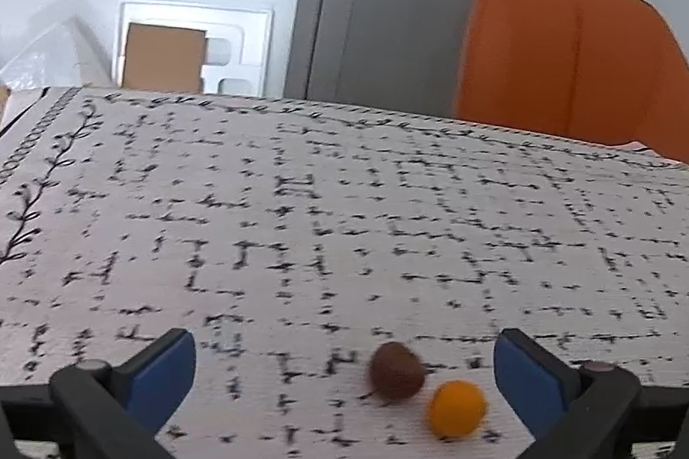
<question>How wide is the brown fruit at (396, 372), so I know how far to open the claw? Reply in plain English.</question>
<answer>The brown fruit at (396, 372) is roughly 2.5 centimetres across.</answer>
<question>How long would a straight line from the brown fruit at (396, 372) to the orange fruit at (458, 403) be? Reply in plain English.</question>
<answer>The brown fruit at (396, 372) and the orange fruit at (458, 403) are 2.9 centimetres apart.</answer>
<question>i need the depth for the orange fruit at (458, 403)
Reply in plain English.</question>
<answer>The distance between the camera and the orange fruit at (458, 403) comes out to 21.1 centimetres.</answer>
